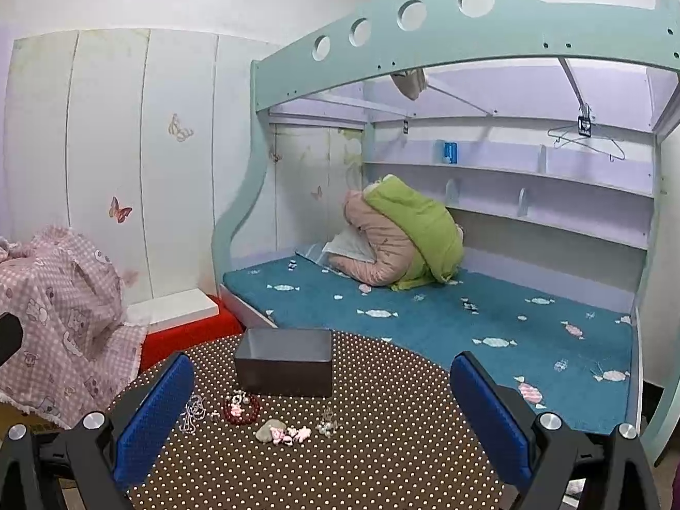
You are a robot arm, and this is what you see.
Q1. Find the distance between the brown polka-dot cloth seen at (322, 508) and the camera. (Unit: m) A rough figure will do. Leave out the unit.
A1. 0.27

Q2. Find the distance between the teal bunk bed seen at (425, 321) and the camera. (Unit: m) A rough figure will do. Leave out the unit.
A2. 1.25

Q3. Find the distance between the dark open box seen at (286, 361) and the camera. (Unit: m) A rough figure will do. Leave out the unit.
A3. 0.43

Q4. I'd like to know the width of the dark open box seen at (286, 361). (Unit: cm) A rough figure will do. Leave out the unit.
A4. 14

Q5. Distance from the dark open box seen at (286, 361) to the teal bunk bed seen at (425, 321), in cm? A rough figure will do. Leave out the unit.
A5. 95

